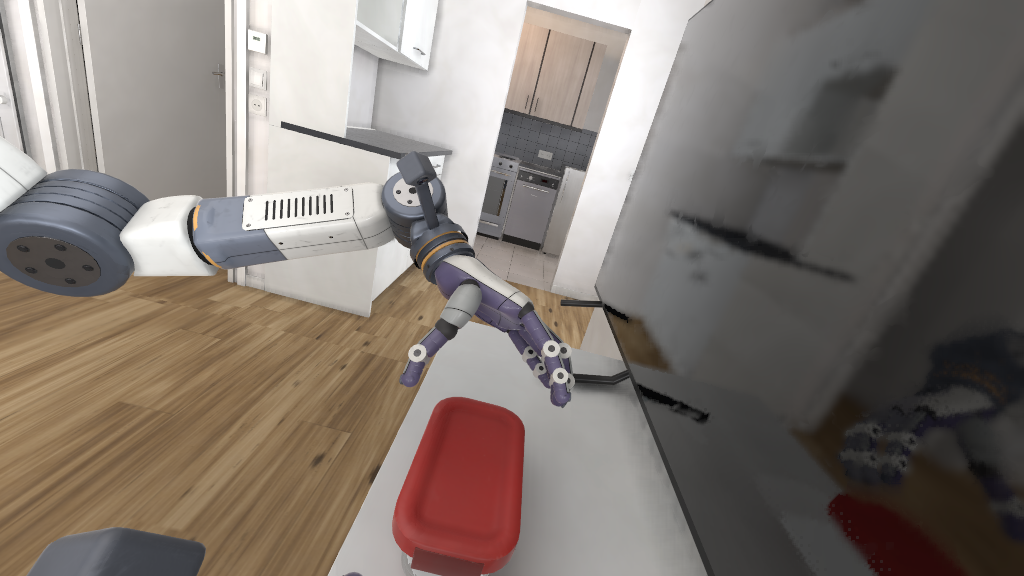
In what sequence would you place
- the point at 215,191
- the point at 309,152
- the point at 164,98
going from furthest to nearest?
the point at 215,191 > the point at 164,98 > the point at 309,152

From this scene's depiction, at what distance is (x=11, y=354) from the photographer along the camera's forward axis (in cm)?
134.7

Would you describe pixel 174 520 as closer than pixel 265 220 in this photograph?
No

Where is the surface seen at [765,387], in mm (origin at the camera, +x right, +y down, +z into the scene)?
(212, 83, 324)

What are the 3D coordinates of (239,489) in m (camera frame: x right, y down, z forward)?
(-0.787, 0.582, 1.116)

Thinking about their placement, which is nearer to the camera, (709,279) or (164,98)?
(709,279)

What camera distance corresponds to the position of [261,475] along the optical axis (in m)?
1.171

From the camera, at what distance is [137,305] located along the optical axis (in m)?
1.765

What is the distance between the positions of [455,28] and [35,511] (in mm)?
3033

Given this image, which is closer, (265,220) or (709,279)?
(265,220)

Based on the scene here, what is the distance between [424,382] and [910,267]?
495 mm

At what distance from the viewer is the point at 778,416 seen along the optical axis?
30.3 cm

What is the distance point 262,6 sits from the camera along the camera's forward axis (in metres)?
1.695

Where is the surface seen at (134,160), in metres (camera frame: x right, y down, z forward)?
(-2.195, -0.741, 2.248)

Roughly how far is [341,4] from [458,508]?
2057 millimetres

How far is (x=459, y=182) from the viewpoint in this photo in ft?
10.020

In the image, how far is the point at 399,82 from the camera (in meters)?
2.835

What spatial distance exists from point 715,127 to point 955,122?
34.4 cm

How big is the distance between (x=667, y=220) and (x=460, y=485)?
1.677ft

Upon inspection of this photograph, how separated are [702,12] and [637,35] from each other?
2310mm

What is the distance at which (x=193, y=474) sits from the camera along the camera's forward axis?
1.123 meters

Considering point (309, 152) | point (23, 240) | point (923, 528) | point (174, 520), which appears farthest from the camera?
point (309, 152)

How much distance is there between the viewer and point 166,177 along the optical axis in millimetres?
2456
